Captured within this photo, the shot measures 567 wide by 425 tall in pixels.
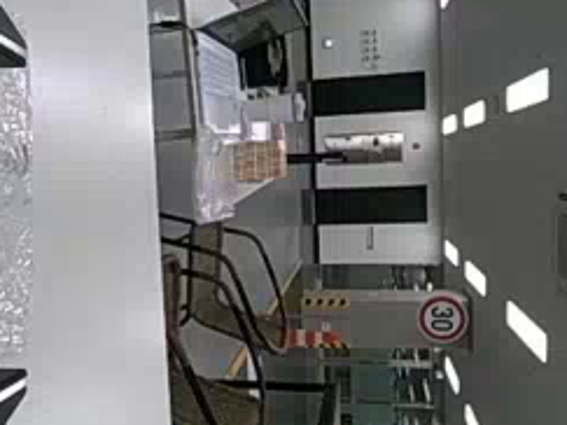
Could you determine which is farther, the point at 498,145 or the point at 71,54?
the point at 498,145

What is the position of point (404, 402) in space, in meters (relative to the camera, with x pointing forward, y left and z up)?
(10.519, -2.474, -3.913)

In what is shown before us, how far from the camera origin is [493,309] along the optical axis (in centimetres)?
655.7

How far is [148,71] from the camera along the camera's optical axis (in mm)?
642

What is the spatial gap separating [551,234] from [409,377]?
6735 mm

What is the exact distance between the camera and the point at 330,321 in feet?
26.174

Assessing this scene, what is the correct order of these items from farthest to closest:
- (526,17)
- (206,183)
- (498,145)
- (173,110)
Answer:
(498,145) → (526,17) → (173,110) → (206,183)

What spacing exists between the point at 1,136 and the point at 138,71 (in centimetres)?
31.1

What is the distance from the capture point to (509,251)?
5.753 metres

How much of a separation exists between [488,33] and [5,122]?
7023mm

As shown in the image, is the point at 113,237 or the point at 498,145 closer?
the point at 113,237

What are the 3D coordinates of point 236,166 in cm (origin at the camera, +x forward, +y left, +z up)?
(136.0, 12.7, 12.2)

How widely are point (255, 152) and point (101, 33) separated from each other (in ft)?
2.743

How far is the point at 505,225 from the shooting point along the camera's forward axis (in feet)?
19.456

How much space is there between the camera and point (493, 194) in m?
6.422

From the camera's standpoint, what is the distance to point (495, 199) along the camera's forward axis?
20.572 ft

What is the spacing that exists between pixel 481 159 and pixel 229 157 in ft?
20.456

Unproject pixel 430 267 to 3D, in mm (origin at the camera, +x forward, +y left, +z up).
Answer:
(9654, -2734, -1029)

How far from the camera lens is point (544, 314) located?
477.3 centimetres

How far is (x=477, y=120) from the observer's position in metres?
7.147

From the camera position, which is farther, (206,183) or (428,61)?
(428,61)

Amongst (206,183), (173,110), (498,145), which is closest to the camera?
(206,183)

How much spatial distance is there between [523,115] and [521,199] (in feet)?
2.805
